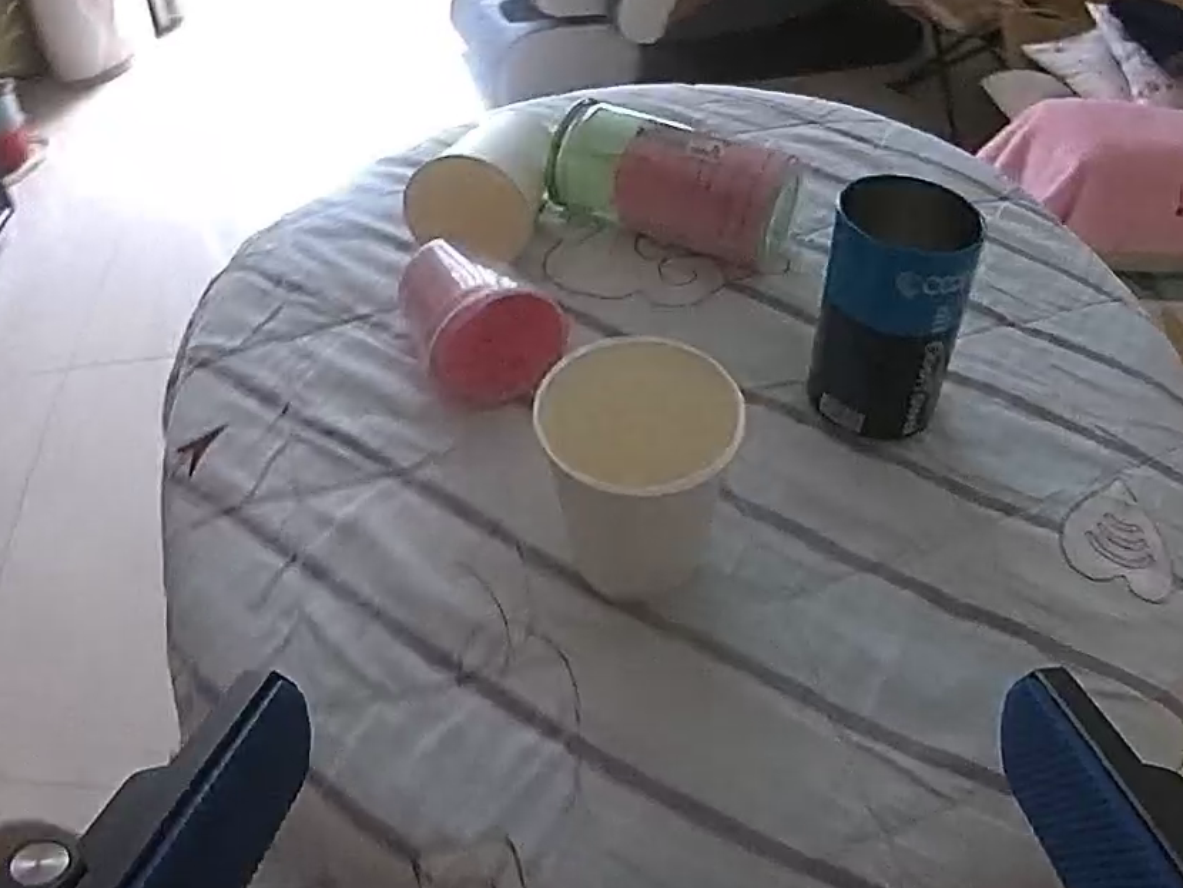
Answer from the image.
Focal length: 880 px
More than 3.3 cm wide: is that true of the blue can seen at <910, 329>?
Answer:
yes
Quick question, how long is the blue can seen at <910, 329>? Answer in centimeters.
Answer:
12.0 cm
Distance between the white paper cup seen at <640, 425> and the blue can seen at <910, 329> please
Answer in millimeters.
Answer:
123 mm
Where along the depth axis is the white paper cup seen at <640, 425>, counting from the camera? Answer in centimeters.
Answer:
31.4 cm
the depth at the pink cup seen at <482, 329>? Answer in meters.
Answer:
0.381 m
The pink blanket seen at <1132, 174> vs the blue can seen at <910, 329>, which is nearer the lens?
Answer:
the blue can
